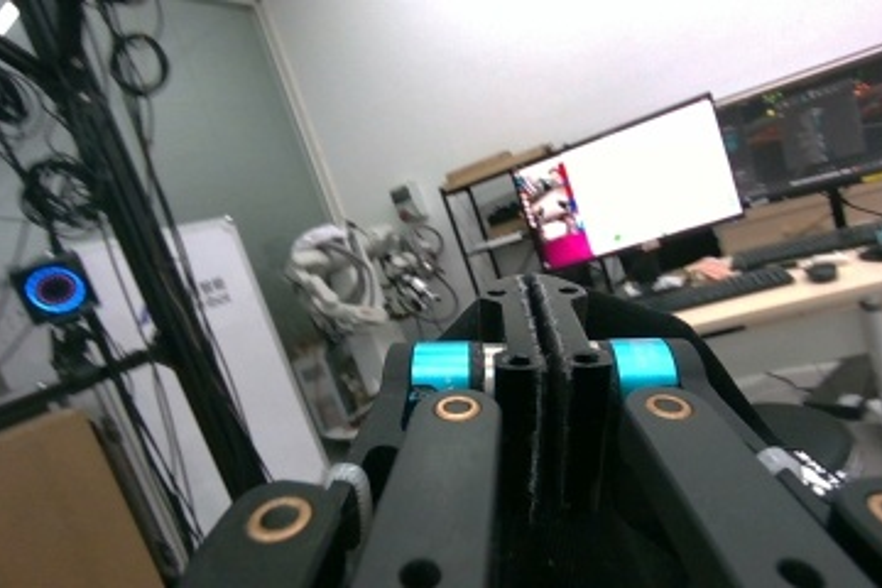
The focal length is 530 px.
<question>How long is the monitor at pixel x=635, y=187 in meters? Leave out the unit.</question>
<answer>0.6</answer>
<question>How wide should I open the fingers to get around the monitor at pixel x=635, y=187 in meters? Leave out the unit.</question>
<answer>0.3</answer>
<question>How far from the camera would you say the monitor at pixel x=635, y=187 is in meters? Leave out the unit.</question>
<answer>1.6</answer>
